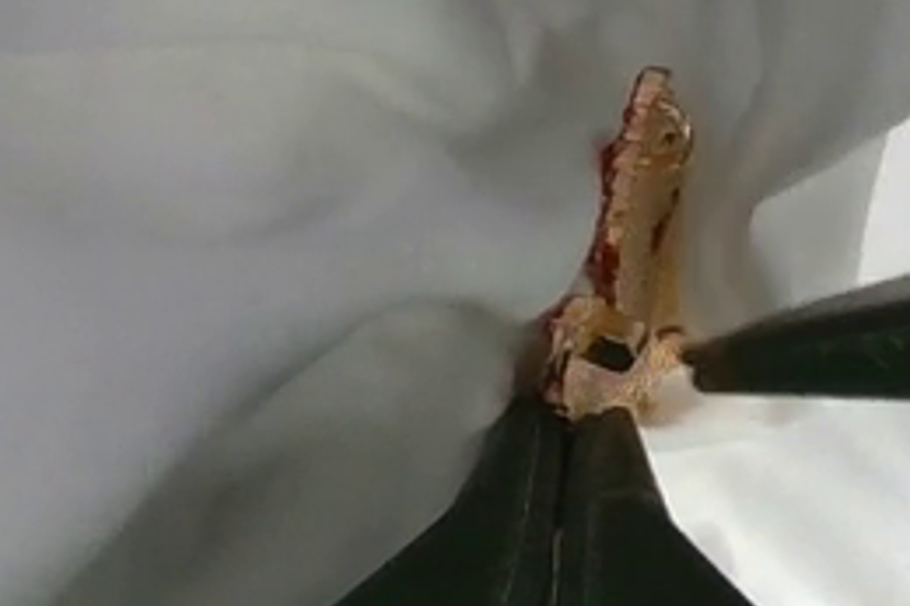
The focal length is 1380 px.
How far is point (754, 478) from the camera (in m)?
0.179
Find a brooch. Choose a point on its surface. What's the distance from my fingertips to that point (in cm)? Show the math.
Where the fingertips would meet: at (573, 442), depth: about 14.9 cm
Brooch: at (631, 236), depth: about 13.9 cm
Ahead = object depth - fingertip depth = 13.9 - 14.9 = -1.0 cm
Right of the fingertips: about 0.6 cm
Down from the fingertips: about -2.2 cm
Distance = sqrt(ahead^2 + right^2 + down^2) = sqrt((-1.0)^2 + 0.6^2 + (-2.2)^2) = 2.5 cm
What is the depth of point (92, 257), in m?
0.104
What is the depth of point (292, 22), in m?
0.112
